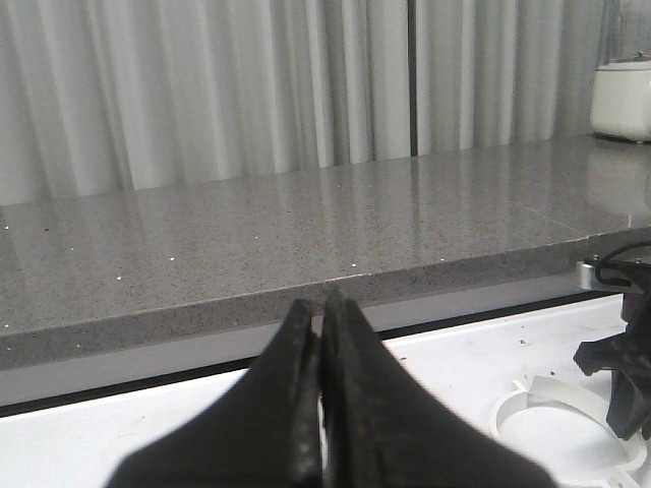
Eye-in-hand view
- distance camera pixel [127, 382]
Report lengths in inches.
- The depth is 22.9 inches.
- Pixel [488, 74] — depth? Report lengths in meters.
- Approximately 1.286 meters.
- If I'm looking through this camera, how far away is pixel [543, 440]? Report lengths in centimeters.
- It's roughly 45.5 centimeters from the lens.
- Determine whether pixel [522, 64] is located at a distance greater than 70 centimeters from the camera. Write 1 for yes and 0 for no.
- 1
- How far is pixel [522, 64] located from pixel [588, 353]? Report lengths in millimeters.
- 1083 millimeters
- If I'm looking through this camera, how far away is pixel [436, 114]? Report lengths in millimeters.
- 1287 millimeters from the camera.
